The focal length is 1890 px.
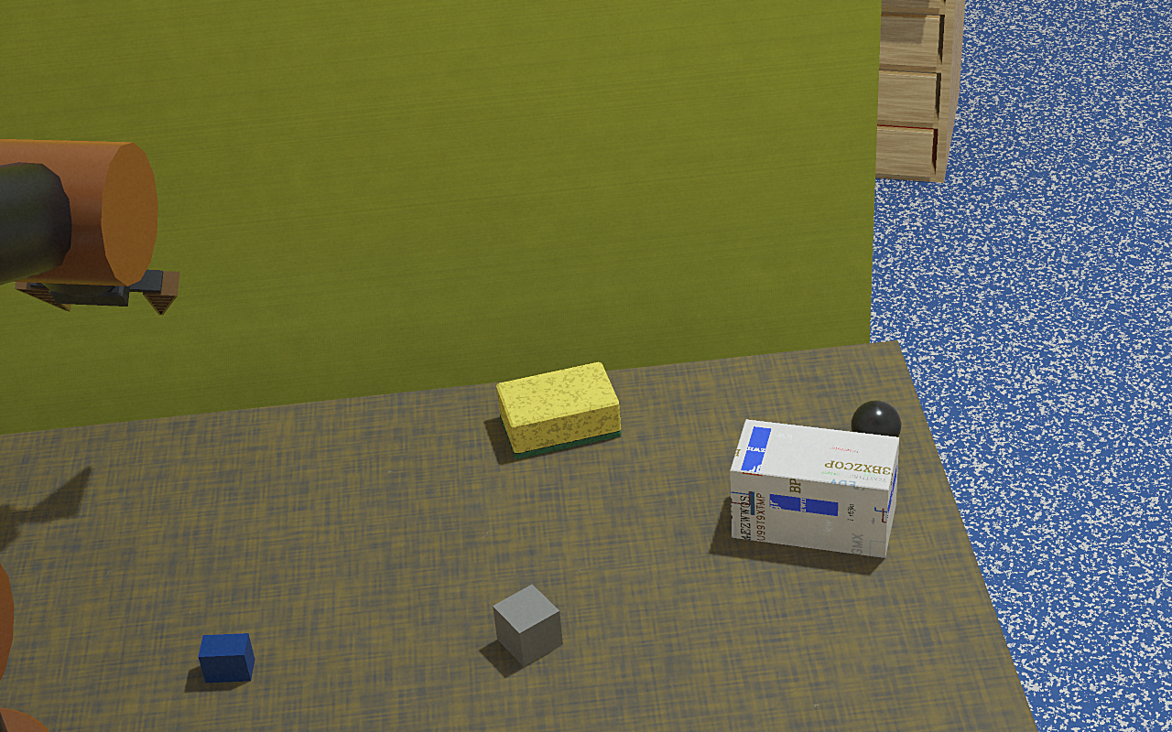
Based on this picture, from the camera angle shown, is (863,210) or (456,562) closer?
(456,562)

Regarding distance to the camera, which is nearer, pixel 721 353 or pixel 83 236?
pixel 83 236

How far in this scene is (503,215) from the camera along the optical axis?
1815 mm

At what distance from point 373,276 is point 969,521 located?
1.102m

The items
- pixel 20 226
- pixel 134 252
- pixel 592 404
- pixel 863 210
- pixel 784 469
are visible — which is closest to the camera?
pixel 20 226

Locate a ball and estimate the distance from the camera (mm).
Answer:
[876,419], 1598 mm

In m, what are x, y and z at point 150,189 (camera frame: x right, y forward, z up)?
(-0.326, 1.412, 0.132)

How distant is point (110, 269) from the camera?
4.424 feet

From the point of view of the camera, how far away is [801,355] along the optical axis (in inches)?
68.33

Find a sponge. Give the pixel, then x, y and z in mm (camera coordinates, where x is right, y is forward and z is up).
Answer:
(558, 410), at (-23, 1634, -38)

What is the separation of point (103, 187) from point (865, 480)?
0.619m

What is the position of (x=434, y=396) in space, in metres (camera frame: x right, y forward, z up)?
(-0.138, 1.724, -0.028)

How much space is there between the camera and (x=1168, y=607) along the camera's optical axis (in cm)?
245.7

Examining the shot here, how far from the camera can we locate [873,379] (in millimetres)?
1702

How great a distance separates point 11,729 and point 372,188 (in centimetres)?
62.6

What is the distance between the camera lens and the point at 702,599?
4.918 feet

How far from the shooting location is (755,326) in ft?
6.311

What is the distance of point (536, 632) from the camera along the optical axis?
144.4 cm

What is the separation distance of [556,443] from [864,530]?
0.291 metres
